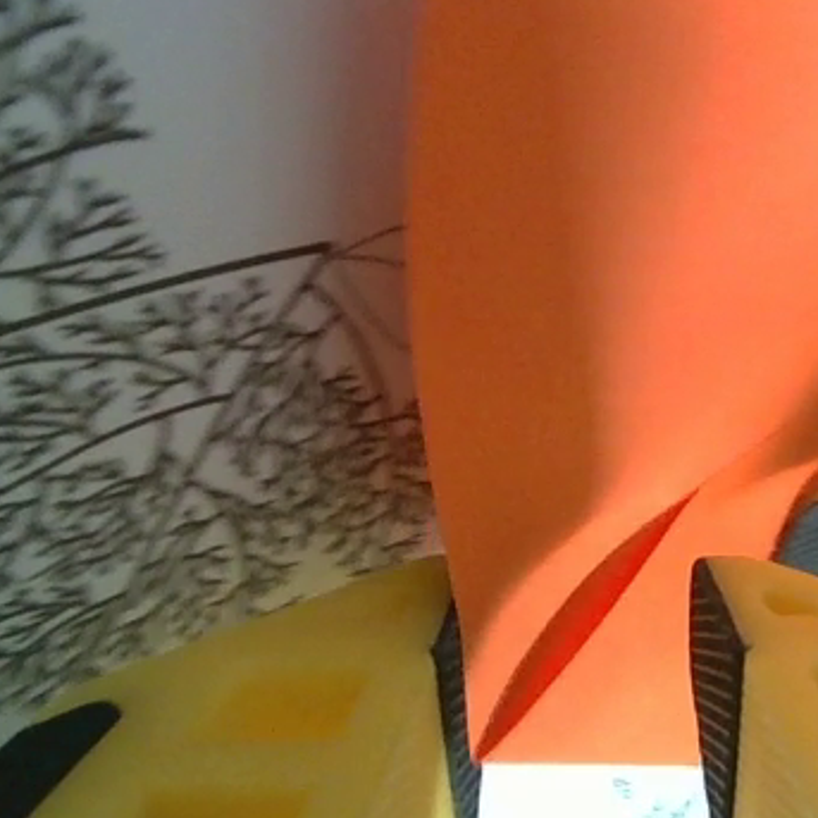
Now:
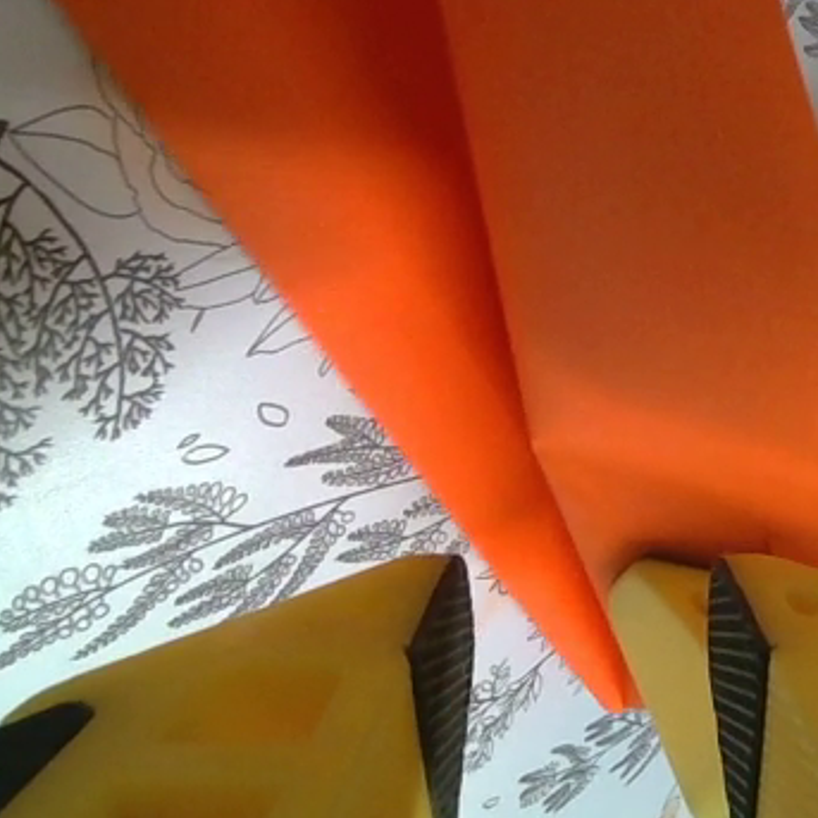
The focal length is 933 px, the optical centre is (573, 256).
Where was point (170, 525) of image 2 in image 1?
hidden
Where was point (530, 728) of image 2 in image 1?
out of view
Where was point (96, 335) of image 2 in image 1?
[380, 479]
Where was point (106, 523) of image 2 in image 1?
hidden
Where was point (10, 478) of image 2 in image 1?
hidden
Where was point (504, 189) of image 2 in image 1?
moved
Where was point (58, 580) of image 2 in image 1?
hidden
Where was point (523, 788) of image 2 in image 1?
out of view
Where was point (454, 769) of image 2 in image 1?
on the gripper
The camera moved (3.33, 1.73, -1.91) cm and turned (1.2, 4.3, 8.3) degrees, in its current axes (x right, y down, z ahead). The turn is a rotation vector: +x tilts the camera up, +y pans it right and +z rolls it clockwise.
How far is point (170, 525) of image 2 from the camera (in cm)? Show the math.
Same point in image 1: hidden, so can't triangulate
Estimated depth ≈ 12.1 cm
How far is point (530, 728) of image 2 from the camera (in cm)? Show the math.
Same point in image 1: out of view, so can't triangulate
Estimated depth ≈ 20.3 cm
